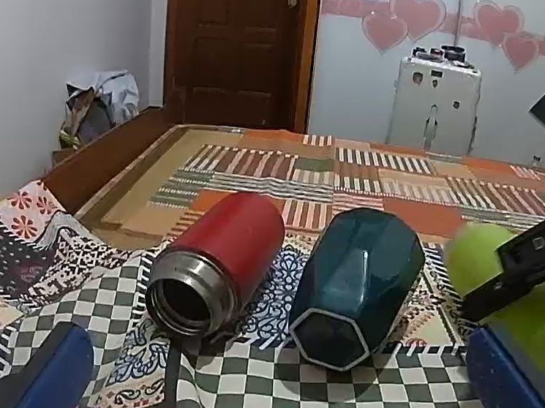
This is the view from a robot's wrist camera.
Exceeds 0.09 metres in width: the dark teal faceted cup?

no

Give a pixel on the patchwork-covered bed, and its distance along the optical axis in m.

[390, 172], 1.16 metres

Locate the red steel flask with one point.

[216, 264]

